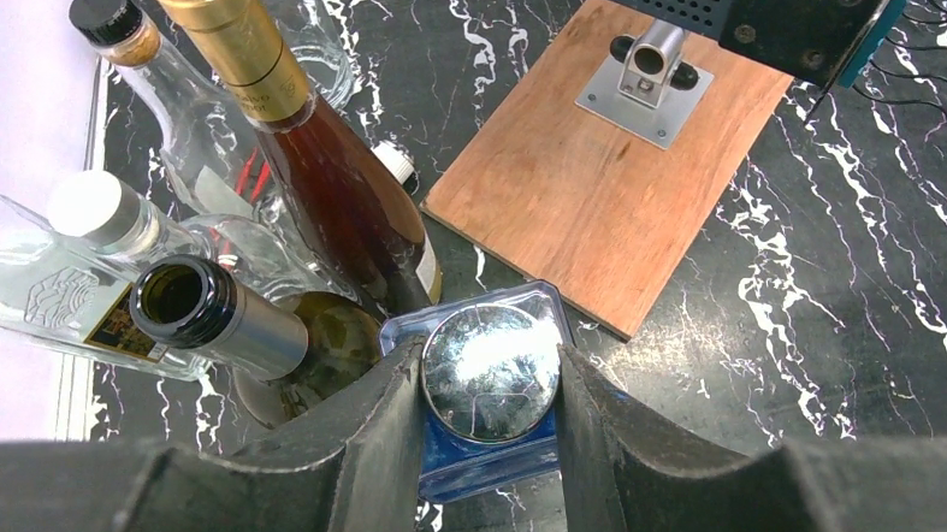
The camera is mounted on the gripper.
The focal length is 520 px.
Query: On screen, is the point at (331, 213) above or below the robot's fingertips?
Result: above
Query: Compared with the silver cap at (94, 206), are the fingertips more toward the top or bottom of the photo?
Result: bottom
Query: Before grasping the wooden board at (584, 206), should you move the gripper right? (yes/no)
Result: yes
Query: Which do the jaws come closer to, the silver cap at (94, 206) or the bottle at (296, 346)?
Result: the bottle
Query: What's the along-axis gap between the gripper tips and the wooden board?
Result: 27.3 cm
